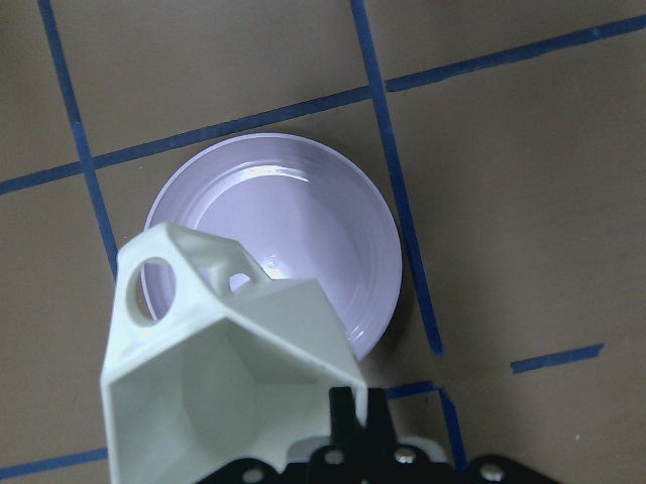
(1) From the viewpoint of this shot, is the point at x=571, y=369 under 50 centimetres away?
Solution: Yep
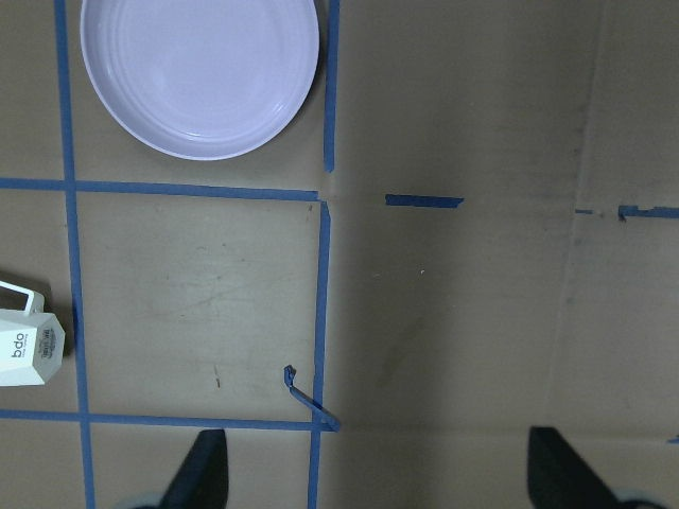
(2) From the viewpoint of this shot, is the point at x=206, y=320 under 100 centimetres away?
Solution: Yep
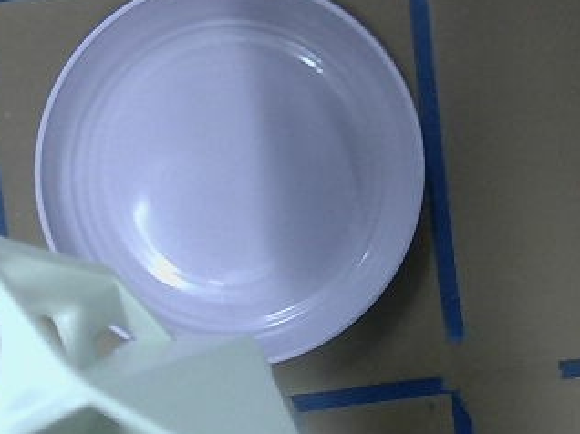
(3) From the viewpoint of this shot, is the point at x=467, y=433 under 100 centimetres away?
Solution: Yep
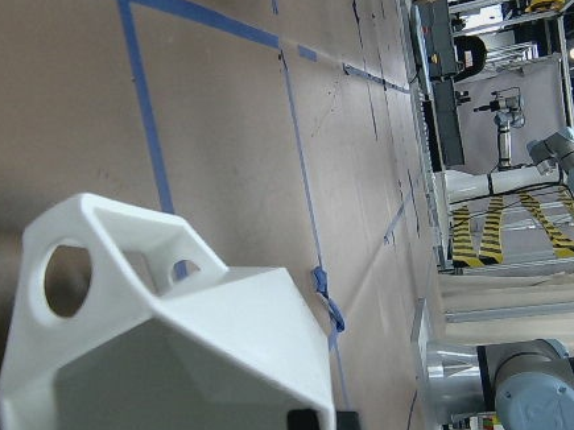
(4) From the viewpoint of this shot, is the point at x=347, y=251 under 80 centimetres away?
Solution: Yep
